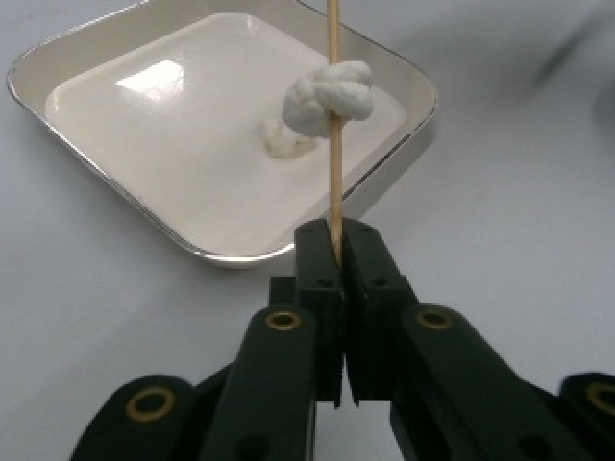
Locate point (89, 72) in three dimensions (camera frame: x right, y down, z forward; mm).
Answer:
(-107, -77, 198)

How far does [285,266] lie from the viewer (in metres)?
0.16

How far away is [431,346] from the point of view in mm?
64

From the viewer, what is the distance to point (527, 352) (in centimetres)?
15.2

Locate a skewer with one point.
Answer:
[333,145]

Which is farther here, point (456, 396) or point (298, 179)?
point (298, 179)

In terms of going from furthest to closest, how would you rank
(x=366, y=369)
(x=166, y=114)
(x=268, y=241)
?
(x=166, y=114) > (x=268, y=241) > (x=366, y=369)

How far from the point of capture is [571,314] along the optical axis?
6.46 inches

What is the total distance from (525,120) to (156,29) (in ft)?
0.67

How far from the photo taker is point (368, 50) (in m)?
0.22

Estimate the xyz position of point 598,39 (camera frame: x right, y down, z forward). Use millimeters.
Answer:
(201, -132, 296)

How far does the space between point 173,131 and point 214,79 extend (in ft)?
0.14

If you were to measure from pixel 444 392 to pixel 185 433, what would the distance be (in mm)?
34

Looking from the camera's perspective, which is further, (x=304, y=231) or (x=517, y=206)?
(x=517, y=206)

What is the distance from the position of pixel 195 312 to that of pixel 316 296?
7.6 centimetres

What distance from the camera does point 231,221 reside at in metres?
0.16

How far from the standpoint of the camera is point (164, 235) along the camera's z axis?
0.16 meters

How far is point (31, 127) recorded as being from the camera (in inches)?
6.91
